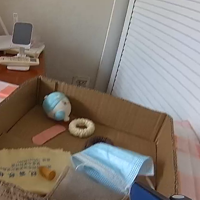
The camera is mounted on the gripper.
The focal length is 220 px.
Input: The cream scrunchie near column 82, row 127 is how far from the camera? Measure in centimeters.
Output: In this image, the depth of the cream scrunchie near column 82, row 127 is roughly 39.3 cm.
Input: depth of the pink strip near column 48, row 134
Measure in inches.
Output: The z-distance from the camera to the pink strip near column 48, row 134 is 13.9 in.
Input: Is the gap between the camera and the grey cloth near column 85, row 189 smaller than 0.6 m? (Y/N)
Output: Y
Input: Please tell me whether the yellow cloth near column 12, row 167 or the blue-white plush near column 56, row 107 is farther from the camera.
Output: Between the blue-white plush near column 56, row 107 and the yellow cloth near column 12, row 167, the one that lies farther from the camera is the blue-white plush.
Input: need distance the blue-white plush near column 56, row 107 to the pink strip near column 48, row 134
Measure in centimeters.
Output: The Euclidean distance from the blue-white plush near column 56, row 107 to the pink strip near column 48, row 134 measures 4.8 cm.
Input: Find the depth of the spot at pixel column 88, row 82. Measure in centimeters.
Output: The spot at pixel column 88, row 82 sits 112.8 cm from the camera.
